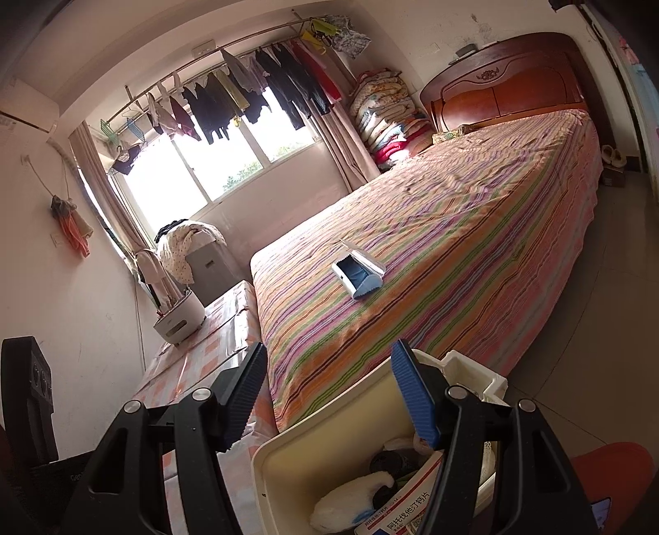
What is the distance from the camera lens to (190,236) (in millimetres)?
1962

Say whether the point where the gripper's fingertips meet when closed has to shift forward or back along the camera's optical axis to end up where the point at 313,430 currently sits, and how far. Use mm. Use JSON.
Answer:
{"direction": "forward", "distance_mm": 99}

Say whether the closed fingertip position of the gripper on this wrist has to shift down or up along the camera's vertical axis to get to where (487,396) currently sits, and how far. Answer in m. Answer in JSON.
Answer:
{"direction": "down", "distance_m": 0.053}

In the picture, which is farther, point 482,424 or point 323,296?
point 323,296

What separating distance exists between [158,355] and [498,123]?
2.524 m

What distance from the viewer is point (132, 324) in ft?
3.698

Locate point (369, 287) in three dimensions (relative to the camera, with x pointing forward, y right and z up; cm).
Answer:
(38.2, 6.0, -1.1)

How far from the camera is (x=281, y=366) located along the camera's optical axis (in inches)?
14.95

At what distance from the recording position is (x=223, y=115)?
181.8 centimetres

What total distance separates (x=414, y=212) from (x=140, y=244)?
1844 mm

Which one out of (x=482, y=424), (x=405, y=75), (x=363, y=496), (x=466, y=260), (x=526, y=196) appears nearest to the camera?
(x=482, y=424)

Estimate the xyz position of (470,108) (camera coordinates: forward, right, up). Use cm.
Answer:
(146.7, 115.1, 140.1)

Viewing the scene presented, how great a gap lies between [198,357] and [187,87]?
2.561 m

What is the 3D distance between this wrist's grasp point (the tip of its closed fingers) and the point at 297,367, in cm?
23.4

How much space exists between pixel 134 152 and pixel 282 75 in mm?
1538

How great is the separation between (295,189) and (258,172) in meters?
0.473

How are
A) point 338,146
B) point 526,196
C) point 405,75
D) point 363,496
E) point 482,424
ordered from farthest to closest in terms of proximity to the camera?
point 338,146, point 405,75, point 526,196, point 363,496, point 482,424

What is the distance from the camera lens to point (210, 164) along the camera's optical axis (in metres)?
2.401

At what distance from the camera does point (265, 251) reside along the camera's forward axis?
4.669 ft

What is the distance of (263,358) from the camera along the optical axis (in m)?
0.114

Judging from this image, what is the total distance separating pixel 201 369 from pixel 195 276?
177.9 cm

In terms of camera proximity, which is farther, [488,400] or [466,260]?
[466,260]

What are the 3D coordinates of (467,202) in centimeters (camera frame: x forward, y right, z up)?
(47.9, 30.2, 17.1)

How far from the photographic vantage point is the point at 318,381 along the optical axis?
12.47 inches

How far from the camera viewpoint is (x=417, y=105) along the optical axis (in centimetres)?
208.7

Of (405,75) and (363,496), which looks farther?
(405,75)

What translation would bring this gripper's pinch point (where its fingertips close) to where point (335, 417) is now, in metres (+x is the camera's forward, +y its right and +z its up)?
(0.104, 0.005, -0.104)
